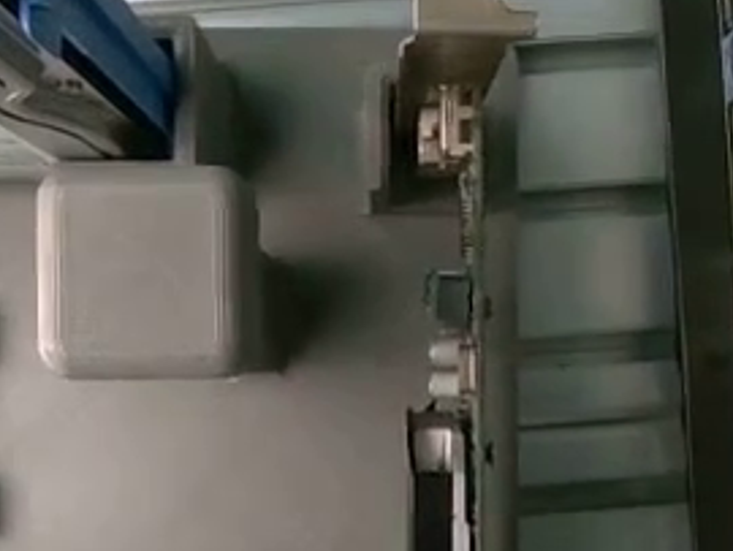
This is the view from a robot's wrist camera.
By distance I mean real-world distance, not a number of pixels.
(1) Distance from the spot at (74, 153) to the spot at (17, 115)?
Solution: ~1.3 inches
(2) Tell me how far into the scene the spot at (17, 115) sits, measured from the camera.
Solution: ~8.4 inches
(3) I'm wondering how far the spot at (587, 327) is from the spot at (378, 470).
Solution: ~2.7 inches
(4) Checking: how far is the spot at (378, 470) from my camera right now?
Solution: ~11.1 inches
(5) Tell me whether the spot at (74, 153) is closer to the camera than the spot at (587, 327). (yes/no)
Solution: yes
